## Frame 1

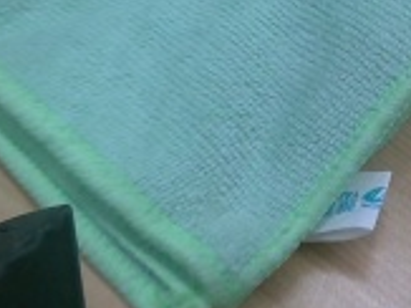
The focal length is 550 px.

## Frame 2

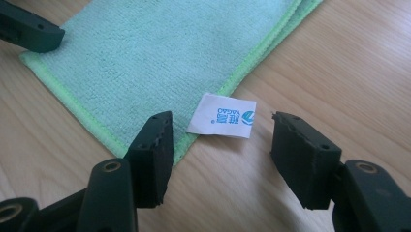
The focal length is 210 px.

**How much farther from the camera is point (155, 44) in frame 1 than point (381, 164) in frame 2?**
48 millimeters

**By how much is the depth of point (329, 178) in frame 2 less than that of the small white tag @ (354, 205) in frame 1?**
60 millimeters

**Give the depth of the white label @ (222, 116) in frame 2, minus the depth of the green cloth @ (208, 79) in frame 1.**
-43 millimeters

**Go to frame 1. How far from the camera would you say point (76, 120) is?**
144 millimeters

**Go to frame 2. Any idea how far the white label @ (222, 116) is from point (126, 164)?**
52 millimeters

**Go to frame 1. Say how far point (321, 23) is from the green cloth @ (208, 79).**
33 millimeters

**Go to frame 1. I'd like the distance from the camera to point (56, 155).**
140 millimeters

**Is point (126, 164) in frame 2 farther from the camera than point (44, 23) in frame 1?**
No

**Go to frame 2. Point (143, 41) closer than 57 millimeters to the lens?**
No

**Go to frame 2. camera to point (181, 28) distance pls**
140 millimeters

